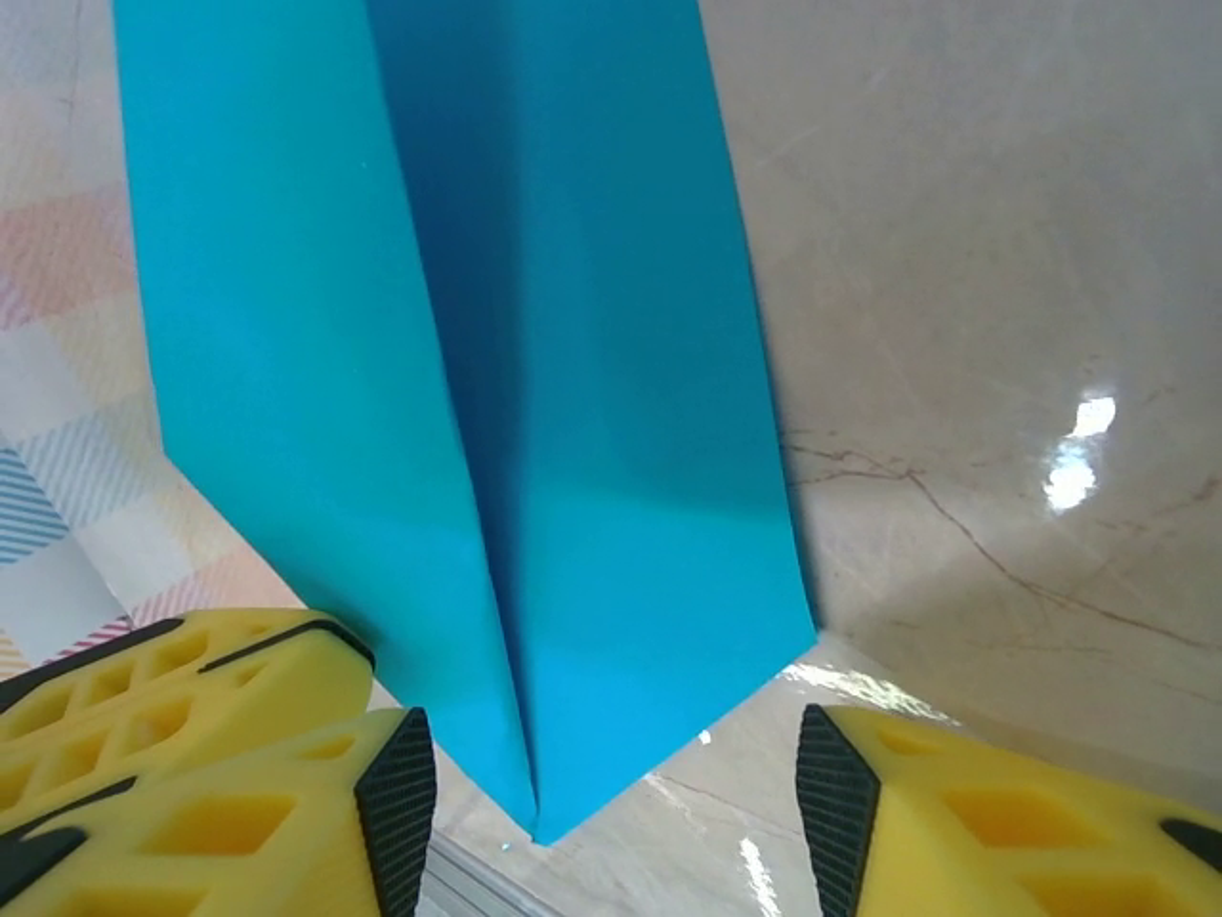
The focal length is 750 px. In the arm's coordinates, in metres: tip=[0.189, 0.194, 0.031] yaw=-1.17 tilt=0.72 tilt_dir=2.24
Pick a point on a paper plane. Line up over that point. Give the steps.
Paper plane: at (516, 383)
Where the gripper would land: (711, 639)
Error right in the picture ≈ -0.031 m
Error up in the picture ≈ 0.033 m
Picture right, in the arm's axes = (cos(yaw), sin(yaw)) = (cos(-1.17), sin(-1.17)) = (0.390, -0.921)
Picture up, in the arm's axes = (-sin(yaw), cos(yaw)) = (0.921, 0.390)
Move = error right × picture right + error up × picture up = -0.031 × (0.390, -0.921) + 0.033 × (0.921, 0.390) = (0.018, 0.041) m
Target = tip + move = (0.189, 0.194) + (0.018, 0.041) = (0.207, 0.235) m
Distance to move = √(0.018² + 0.041²) = 0.045 m
Lined up to begin with (within 0.02 m)? 0.045 ≥ 0.02, so no
